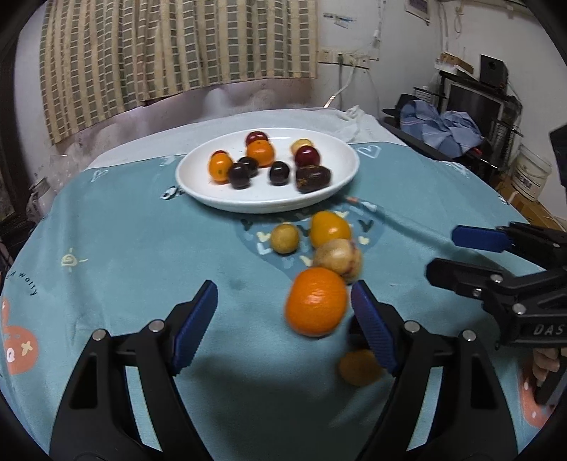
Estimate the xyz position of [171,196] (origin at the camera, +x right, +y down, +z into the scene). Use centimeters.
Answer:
(-15.6, -3.9, 27.3)

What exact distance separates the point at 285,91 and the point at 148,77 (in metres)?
0.687

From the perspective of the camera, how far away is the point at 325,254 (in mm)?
157

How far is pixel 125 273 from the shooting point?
17.4 cm

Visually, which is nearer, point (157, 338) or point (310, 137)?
point (157, 338)

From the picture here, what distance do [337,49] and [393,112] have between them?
487mm

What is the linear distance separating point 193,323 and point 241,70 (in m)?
1.027

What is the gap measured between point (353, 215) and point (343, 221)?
51 millimetres

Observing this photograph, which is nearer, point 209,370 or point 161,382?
point 161,382

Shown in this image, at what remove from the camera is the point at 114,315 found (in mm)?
139

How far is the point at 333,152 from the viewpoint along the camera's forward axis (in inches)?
12.95

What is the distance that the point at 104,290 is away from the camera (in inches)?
6.11

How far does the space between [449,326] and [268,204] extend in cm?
19.7

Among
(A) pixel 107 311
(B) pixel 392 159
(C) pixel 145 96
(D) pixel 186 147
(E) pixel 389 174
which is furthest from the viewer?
(C) pixel 145 96

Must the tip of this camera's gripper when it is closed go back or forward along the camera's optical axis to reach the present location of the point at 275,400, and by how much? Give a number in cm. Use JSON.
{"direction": "back", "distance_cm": 2.7}

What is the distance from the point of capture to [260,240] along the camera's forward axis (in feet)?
0.687

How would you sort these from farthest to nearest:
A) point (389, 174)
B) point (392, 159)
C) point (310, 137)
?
point (310, 137), point (392, 159), point (389, 174)

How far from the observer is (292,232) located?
19.1cm

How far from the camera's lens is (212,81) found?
0.829m

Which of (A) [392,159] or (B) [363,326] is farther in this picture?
(A) [392,159]

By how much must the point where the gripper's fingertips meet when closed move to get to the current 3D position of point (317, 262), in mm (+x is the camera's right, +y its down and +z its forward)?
(26, -7, 29)

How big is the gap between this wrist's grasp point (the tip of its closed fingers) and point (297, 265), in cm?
5.7

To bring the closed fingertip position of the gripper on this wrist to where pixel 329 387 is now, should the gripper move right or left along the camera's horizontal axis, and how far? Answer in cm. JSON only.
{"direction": "right", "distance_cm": 3.0}

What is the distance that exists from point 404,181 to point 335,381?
265mm

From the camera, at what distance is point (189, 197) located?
0.267 meters

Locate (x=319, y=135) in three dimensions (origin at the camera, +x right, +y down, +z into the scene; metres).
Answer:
(0.063, -0.159, 0.360)

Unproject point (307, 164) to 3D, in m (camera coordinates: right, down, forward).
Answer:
(0.032, -0.081, 0.281)
